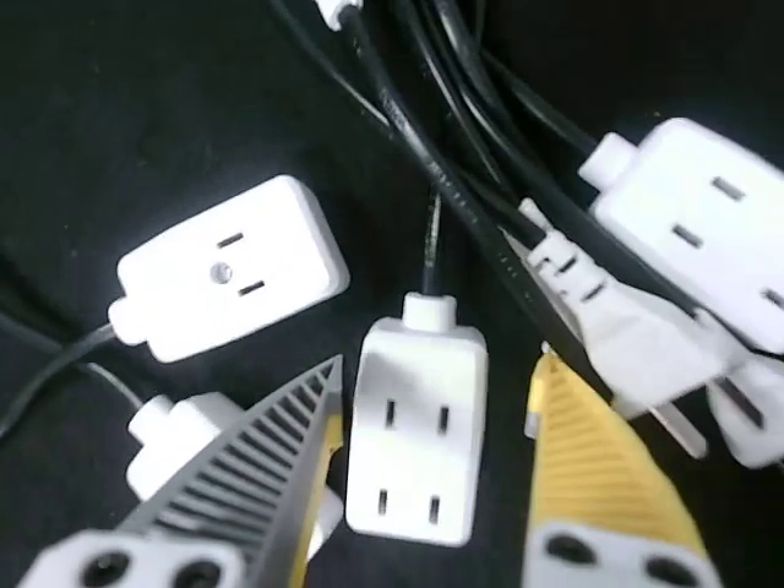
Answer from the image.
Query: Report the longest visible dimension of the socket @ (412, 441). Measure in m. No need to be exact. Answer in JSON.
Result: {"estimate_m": 0.06}
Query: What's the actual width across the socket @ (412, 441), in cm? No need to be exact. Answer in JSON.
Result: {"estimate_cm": 3}
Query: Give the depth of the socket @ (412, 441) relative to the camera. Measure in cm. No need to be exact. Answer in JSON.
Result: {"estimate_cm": 13}
